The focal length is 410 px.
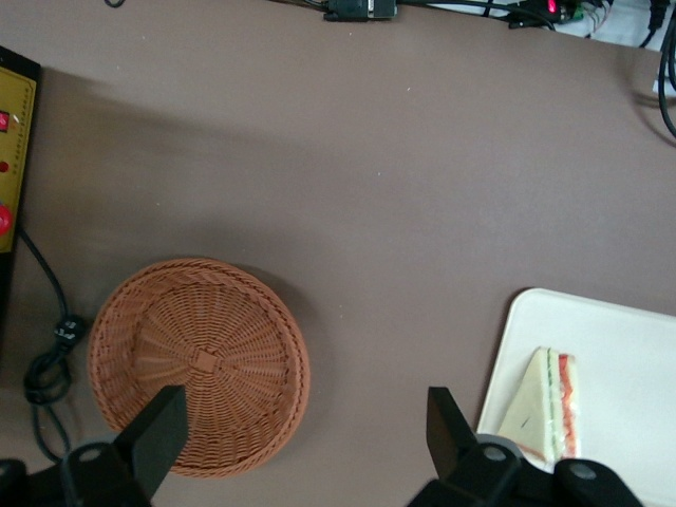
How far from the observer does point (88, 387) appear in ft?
1.944

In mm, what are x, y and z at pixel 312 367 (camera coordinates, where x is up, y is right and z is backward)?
(-150, -40, -569)

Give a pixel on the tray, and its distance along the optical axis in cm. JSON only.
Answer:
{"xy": [622, 360], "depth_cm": 54.3}

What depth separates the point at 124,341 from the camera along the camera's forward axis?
555 mm

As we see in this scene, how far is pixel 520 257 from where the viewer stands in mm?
538

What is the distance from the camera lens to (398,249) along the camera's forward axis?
0.546 metres

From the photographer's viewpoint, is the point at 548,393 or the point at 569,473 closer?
the point at 569,473

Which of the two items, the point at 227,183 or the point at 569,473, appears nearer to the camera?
the point at 569,473

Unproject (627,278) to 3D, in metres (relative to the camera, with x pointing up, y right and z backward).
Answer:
(-0.025, 0.376, -0.532)

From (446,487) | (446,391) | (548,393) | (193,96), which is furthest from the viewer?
(193,96)

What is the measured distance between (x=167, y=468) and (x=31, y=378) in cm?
59.3

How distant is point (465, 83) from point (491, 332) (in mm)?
326

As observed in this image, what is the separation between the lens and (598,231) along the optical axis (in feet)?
1.733

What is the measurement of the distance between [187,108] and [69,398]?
45.2 cm

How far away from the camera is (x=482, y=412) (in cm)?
56.0

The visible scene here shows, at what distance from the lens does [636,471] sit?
558 millimetres

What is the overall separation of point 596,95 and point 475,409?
1.434ft

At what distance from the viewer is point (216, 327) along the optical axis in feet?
1.812

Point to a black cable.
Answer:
[61,348]
